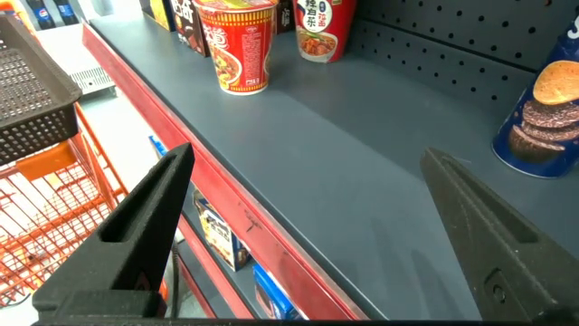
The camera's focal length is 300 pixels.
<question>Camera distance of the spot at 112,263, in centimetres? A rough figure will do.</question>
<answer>around 7 cm</answer>
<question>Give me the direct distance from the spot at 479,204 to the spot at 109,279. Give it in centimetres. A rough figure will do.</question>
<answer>around 10 cm</answer>
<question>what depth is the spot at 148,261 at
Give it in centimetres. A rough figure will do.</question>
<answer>around 8 cm</answer>
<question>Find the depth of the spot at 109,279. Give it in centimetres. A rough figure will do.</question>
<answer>around 7 cm</answer>
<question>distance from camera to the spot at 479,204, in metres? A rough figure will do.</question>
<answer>around 0.09 m</answer>
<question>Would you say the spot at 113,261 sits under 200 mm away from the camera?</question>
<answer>yes</answer>
